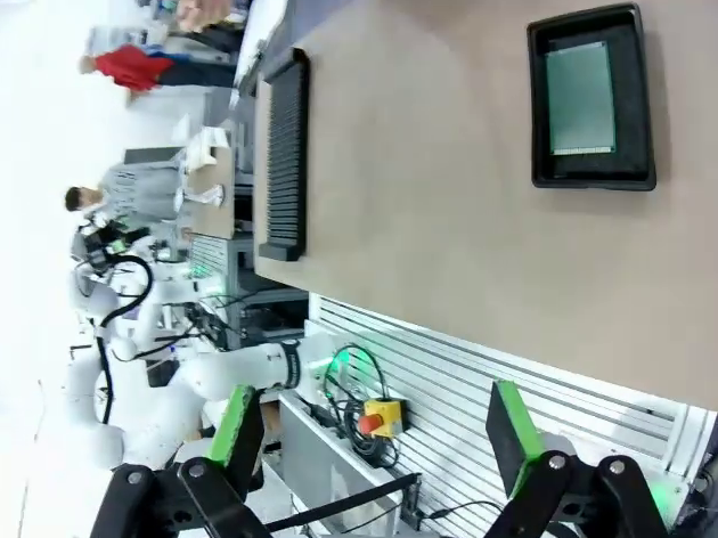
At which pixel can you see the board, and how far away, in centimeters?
[580,98], 35.6 centimeters

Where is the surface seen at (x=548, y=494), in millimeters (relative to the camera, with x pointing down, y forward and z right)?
(52, 78, 44)

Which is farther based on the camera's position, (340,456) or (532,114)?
(340,456)

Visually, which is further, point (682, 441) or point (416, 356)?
point (416, 356)

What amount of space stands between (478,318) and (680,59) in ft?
1.285

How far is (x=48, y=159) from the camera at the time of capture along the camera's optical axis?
3396 millimetres

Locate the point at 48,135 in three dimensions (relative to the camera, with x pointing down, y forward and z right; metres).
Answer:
(-1.459, 3.336, -3.333)

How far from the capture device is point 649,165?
29.8cm

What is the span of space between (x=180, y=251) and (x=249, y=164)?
174.3 centimetres

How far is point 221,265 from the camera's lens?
203.4 cm

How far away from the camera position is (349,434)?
3.359ft

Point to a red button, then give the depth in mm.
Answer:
[367, 423], 820 mm

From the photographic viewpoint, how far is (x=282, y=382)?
1013 millimetres

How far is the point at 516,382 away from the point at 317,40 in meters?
0.803

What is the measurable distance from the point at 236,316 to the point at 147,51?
2426mm

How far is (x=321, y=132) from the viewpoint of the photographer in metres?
0.815

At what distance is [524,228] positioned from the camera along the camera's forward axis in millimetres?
446

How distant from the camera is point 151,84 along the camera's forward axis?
2.734 metres

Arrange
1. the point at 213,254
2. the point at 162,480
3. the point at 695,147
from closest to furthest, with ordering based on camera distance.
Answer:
1. the point at 162,480
2. the point at 695,147
3. the point at 213,254
